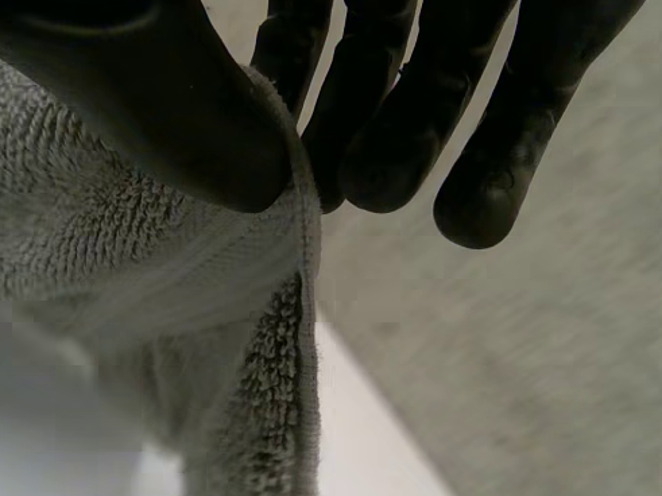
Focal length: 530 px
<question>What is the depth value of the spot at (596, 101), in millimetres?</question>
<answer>approx. 618 mm</answer>
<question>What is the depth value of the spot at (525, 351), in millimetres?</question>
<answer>approx. 671 mm</answer>
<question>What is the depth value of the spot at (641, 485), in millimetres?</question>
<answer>approx. 621 mm</answer>
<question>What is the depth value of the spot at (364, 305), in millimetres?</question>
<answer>approx. 766 mm</answer>
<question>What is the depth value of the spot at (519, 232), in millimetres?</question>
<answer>approx. 666 mm</answer>
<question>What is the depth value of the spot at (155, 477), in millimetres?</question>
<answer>approx. 413 mm</answer>
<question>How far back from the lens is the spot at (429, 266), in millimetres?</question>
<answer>approx. 721 mm</answer>
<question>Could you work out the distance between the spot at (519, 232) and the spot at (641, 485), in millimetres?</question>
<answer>approx. 323 mm</answer>
